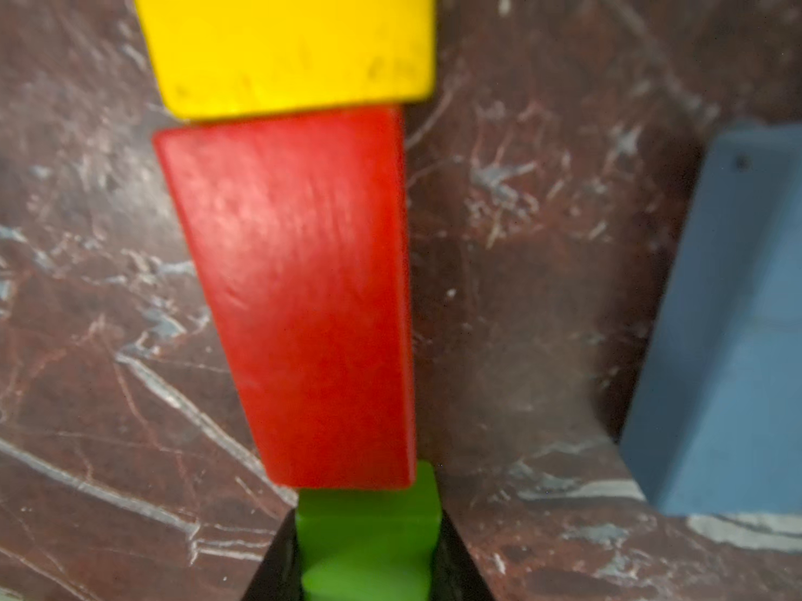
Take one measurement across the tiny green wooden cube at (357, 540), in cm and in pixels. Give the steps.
True span ≈ 3.0 cm
Edge pixels: (298, 546), (438, 534)
Apparent span = sqrt((438 - 298)^2 + (546 - 534)^2) = 141 px
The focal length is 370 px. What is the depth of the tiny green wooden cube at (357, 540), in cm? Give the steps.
Distance = focal length * true span / apparent span = 370 * 3.0 / 141 = 7.9 cm
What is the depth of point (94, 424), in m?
0.090
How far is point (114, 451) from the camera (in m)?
0.094
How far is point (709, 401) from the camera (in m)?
0.056
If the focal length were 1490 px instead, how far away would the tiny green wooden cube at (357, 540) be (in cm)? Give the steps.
Distance = focal length * true span / apparent span = 1490 * 3.0 / 141 = 31.7 cm
